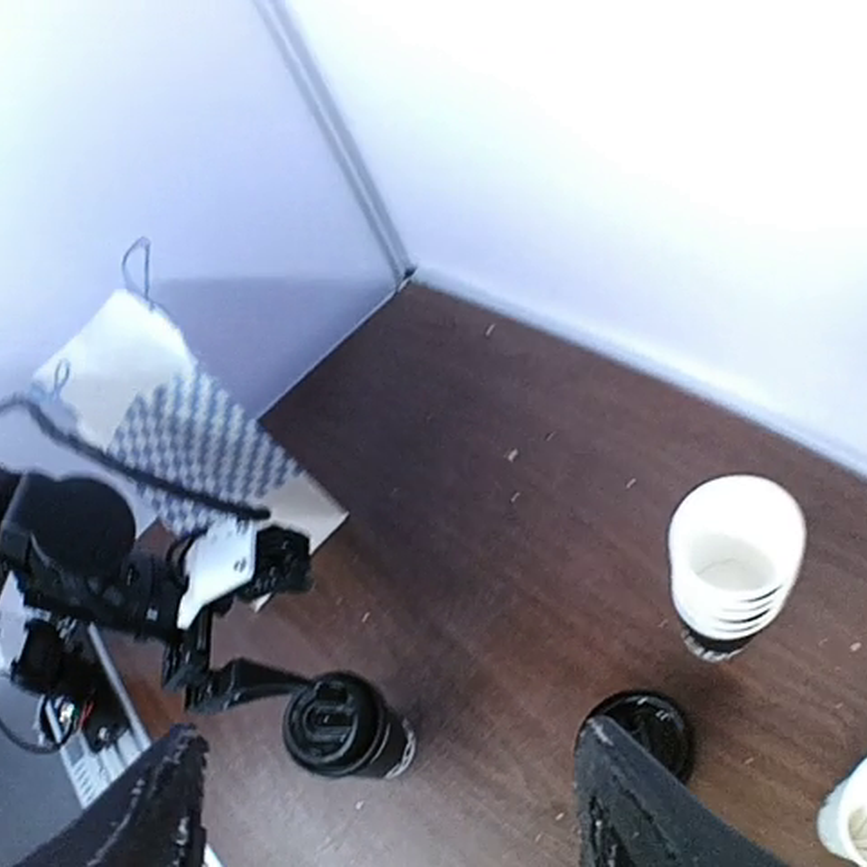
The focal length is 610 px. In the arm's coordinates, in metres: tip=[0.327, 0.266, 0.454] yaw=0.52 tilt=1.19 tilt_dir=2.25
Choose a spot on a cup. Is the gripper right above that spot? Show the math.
Cup: at (739, 528)
Going straight down, the gripper lands at: (591, 846)
Offset right in the image ≈ 0.145 m
Offset up in the image ≈ 0.173 m
Image right, in the arm's axes = (cos(yaw), sin(yaw)) = (cos(0.52), sin(0.52)) = (0.868, 0.497)
Image up, in the arm's axes = (-sin(yaw), cos(yaw)) = (-0.497, 0.868)
Move = offset right * image right + offset up * image up = 0.145 * (0.868, 0.497) + 0.173 * (-0.497, 0.868) = (0.040, 0.222) m
Target = tip + move = (0.327, 0.266) + (0.040, 0.222) = (0.367, 0.488) m
Distance to move = sqrt(0.040^2 + 0.222^2) = 0.226 m
Lined up (within 0.02 m)? 0.226 >= 0.02, so no
